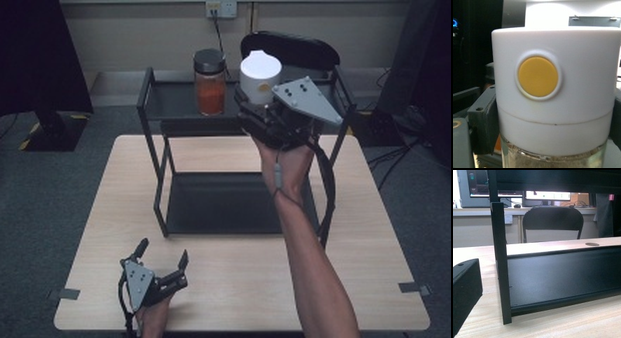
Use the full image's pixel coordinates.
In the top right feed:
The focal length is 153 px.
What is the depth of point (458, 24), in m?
1.359
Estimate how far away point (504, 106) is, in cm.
7.2
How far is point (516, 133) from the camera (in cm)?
7.1
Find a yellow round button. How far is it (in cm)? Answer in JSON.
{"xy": [538, 76], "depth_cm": 5.9}
